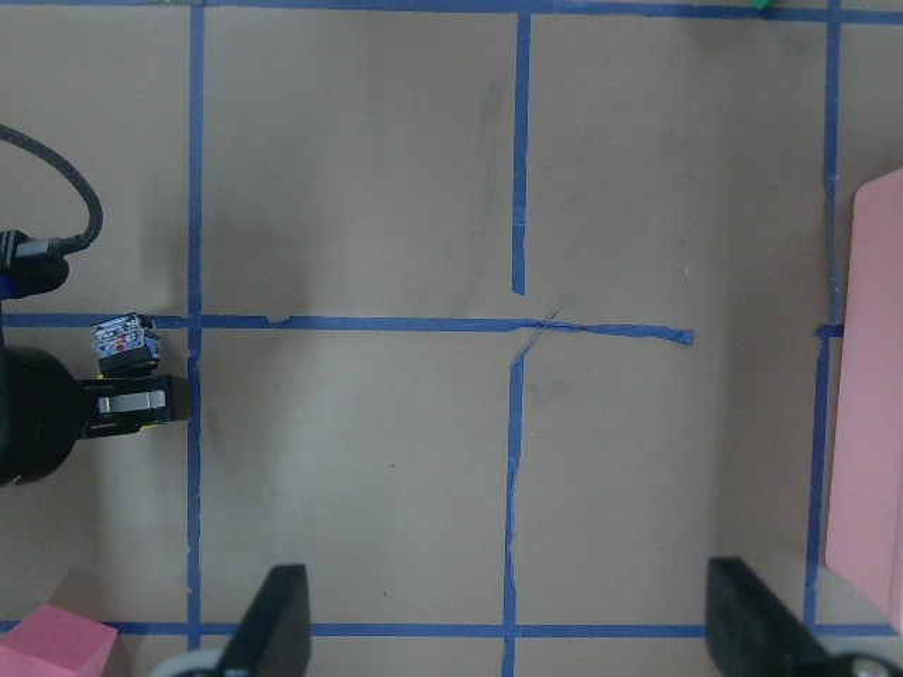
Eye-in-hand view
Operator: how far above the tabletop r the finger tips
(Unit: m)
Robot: 0.331 m
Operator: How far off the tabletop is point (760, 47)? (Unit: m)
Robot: 0.000 m
